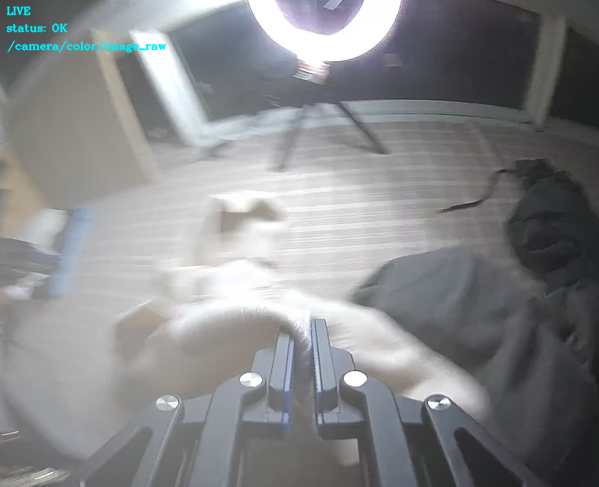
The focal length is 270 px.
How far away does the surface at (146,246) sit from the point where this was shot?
45.9 centimetres

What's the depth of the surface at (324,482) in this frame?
20.4 centimetres

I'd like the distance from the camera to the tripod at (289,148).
53.5 centimetres

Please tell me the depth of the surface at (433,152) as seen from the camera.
45.3 centimetres

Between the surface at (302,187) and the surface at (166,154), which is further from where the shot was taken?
the surface at (166,154)

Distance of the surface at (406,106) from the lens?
55.6 centimetres

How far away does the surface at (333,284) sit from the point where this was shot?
34.4 centimetres

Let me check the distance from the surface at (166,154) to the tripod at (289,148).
35.8 centimetres

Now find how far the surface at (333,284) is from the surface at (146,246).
35.3 centimetres

